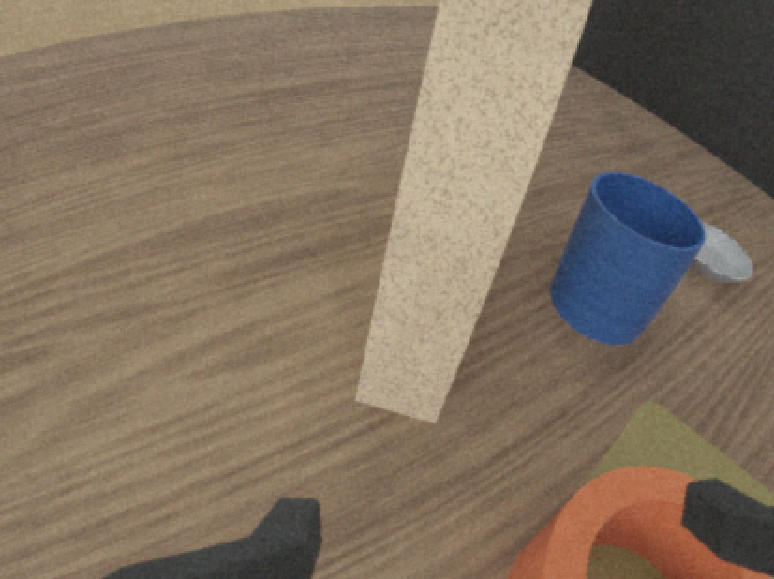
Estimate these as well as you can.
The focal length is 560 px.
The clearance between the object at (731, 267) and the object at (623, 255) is 7.8 centimetres.
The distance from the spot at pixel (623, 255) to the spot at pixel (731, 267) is 21.9 centimetres.
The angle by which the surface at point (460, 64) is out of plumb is 0 deg.
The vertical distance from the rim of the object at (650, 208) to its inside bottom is 7.7 centimetres.
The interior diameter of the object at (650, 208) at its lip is 7.2 centimetres.
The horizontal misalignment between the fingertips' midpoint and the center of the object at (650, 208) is 24.9 centimetres.
